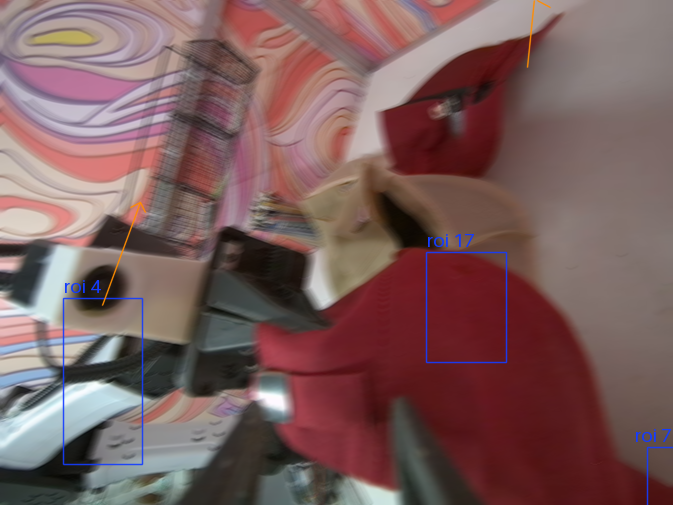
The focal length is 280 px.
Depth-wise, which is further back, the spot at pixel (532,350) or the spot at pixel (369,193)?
The spot at pixel (369,193)
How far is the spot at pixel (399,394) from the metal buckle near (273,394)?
Roughly 5.0 centimetres
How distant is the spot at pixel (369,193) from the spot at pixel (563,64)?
Roughly 25.5 centimetres
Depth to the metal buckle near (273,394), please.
Roughly 11.4 centimetres
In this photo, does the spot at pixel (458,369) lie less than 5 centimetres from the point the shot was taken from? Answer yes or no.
No
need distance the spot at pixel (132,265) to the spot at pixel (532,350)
Roughly 18.7 centimetres
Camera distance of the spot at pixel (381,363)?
Roughly 10.9 centimetres
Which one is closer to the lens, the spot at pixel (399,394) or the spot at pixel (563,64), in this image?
The spot at pixel (399,394)
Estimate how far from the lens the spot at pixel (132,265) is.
Roughly 13.5 centimetres
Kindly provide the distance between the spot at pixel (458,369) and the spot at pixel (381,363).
Roughly 3.1 centimetres
